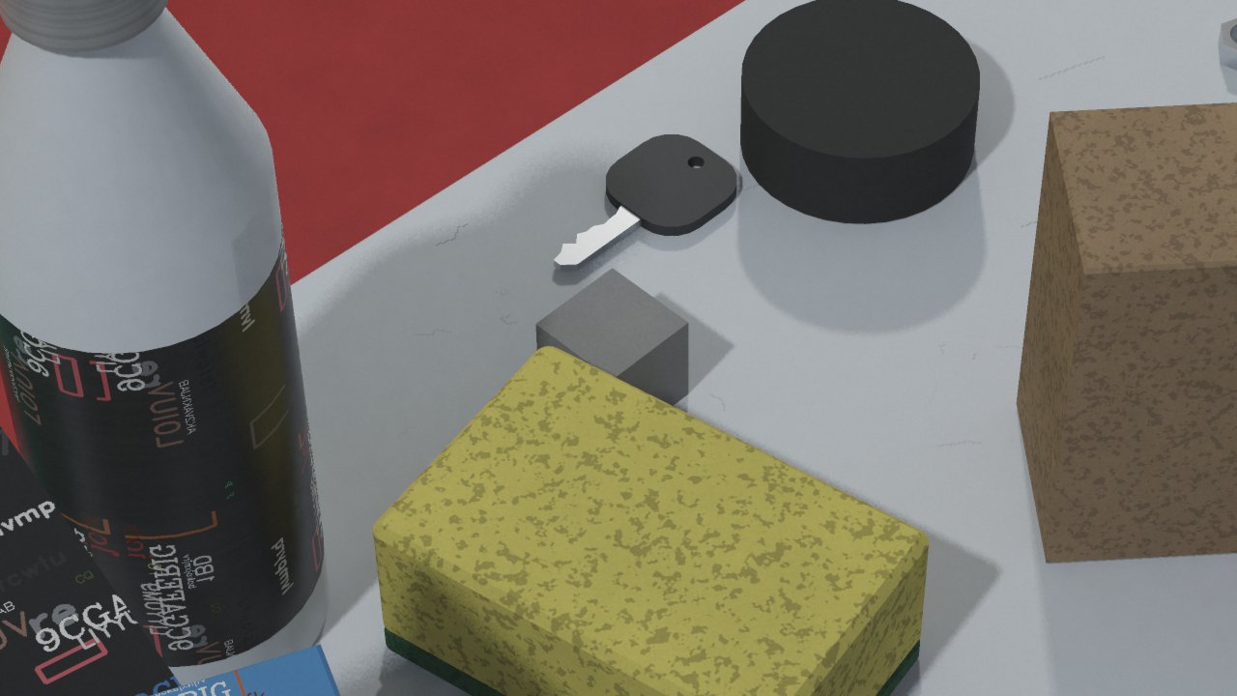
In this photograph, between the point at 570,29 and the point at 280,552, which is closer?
the point at 280,552

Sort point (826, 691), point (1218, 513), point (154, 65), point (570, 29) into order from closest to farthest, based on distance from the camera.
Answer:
point (154, 65)
point (826, 691)
point (1218, 513)
point (570, 29)

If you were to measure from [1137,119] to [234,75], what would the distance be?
4.089 feet

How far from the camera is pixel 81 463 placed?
0.62m

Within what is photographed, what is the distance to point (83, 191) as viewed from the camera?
570mm

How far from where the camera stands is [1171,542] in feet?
2.27

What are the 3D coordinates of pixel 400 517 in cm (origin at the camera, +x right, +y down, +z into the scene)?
(-4.4, 3.4, 65.4)

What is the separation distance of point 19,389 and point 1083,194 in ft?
0.69

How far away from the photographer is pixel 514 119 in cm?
182.5

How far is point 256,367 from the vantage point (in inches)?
24.08

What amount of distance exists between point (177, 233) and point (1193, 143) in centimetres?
21.0

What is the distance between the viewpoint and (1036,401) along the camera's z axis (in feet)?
2.28

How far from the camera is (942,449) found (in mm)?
717

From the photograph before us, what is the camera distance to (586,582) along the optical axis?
0.64 meters

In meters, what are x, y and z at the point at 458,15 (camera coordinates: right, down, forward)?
(-0.094, -0.194, 1.884)

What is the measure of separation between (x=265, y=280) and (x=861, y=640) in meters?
0.14

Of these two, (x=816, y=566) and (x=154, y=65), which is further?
(x=816, y=566)
